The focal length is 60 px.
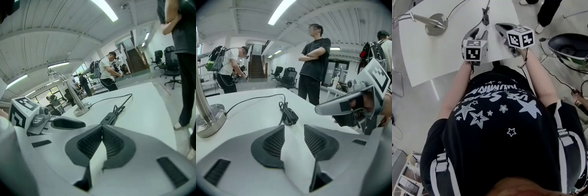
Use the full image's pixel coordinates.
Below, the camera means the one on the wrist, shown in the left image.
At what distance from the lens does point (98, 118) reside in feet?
0.85

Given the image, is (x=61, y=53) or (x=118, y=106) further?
(x=61, y=53)

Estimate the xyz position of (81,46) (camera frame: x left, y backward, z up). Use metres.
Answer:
(0.851, -2.263, 2.529)

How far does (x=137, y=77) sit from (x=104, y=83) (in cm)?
253.5

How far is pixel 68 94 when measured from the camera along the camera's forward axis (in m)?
2.11

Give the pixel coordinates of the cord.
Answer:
(116, 110)

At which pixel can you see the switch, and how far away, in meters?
(108, 118), 0.169 meters

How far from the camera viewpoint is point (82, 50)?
2.63 meters

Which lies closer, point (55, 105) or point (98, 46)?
point (98, 46)

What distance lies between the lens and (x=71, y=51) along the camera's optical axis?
7.399 ft

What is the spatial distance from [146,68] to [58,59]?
17.802 ft

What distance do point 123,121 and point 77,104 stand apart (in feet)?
1.04

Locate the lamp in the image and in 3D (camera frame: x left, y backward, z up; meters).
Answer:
(79, 107), at (0.132, -0.399, -0.066)

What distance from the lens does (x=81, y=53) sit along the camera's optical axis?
2.91 meters

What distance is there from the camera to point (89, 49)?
8.934 feet

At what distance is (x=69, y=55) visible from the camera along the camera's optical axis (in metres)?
2.50

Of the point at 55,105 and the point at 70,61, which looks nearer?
the point at 70,61

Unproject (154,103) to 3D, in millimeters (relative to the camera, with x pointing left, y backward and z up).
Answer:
(-204, -153, -23)

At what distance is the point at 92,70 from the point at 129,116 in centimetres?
124.9

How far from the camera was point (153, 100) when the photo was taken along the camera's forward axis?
0.17m
